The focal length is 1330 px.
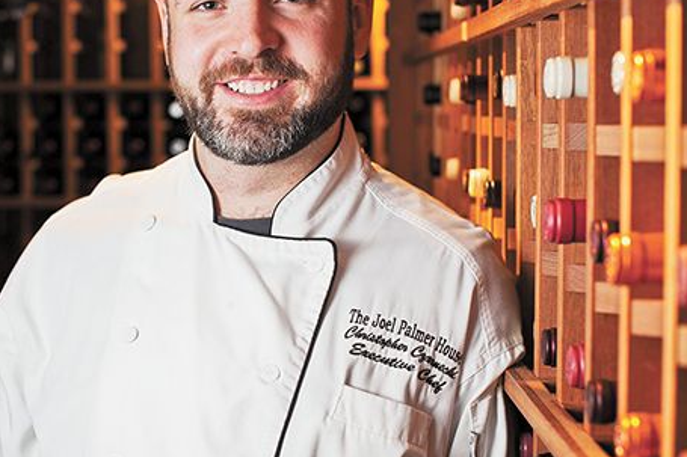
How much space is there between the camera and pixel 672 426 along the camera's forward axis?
3.14 ft

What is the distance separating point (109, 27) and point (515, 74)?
355cm

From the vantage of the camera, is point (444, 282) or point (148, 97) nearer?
point (444, 282)

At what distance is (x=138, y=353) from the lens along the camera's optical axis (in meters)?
1.48

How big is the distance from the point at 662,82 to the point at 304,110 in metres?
0.55

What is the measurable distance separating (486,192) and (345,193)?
0.36 metres

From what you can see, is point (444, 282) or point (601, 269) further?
point (444, 282)

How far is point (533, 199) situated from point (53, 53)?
3.77 metres

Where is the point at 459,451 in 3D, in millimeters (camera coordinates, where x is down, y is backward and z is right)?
(249, -1495, 129)

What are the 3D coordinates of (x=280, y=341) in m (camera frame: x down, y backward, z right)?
(0.12, -1.43, -0.07)

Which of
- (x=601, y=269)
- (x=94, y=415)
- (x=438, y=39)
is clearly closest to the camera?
(x=601, y=269)

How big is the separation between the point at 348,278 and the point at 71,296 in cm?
35

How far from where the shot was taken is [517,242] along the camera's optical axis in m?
1.64

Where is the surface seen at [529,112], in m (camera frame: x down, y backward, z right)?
(-0.13, -1.53, 0.21)

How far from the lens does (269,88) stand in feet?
4.84

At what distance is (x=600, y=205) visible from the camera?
1205mm

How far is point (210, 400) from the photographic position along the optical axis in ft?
4.69

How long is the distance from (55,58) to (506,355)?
3.79 m

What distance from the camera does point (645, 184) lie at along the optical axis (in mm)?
1083

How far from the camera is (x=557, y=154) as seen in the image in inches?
54.2

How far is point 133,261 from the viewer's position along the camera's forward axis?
1.55 m

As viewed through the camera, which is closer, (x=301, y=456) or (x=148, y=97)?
(x=301, y=456)

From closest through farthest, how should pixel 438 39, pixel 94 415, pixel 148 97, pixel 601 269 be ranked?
1. pixel 601 269
2. pixel 94 415
3. pixel 438 39
4. pixel 148 97
